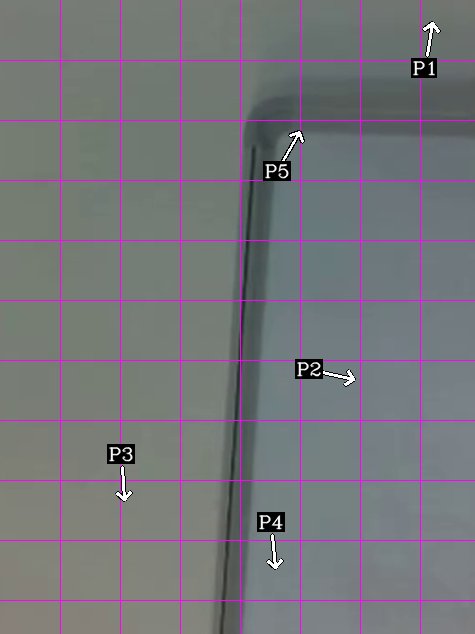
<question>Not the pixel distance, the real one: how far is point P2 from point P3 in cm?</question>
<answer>Straight-line distance, point P2 to point P3: 15.2 cm.</answer>
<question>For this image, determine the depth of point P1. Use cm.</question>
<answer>Point P1 appears at a camera distance of 49.9 cm.</answer>
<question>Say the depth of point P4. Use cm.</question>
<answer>In this image, the depth of point P4 is roughly 55.4 cm.</answer>
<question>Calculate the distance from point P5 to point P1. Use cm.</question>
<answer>The Euclidean distance from point P5 to point P1 measures 7.9 cm.</answer>
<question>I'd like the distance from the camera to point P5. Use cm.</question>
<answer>From the viewpoint of this photo, point P5 is 53.4 cm away.</answer>
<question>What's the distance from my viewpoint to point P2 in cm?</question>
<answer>The depth at point P2 is 52.6 cm.</answer>
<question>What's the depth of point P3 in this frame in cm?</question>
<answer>The camera sees point P3 at a depth of 60.4 cm.</answer>
